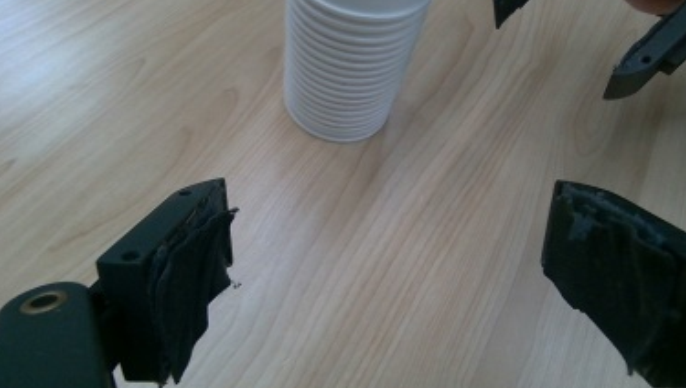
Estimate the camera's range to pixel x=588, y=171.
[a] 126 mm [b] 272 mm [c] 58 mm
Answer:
b
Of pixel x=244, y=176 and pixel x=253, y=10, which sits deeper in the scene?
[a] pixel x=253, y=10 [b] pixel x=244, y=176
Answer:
a
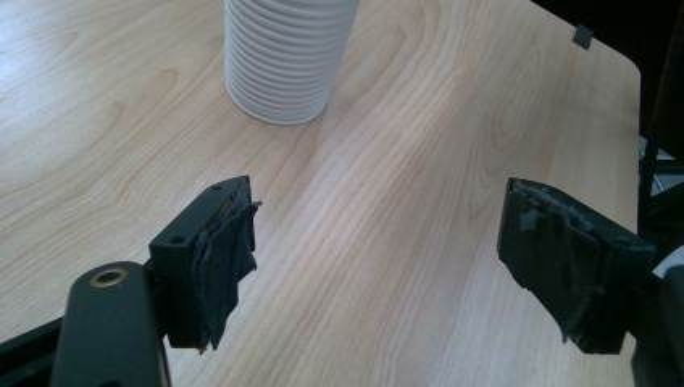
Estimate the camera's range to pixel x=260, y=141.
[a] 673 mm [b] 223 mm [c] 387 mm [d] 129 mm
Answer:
b
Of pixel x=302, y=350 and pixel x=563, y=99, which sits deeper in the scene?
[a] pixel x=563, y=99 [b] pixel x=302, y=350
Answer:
a
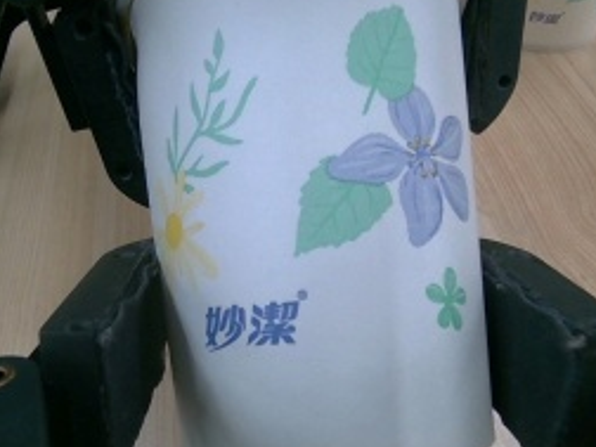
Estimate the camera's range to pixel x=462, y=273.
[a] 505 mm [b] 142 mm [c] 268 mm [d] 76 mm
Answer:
d
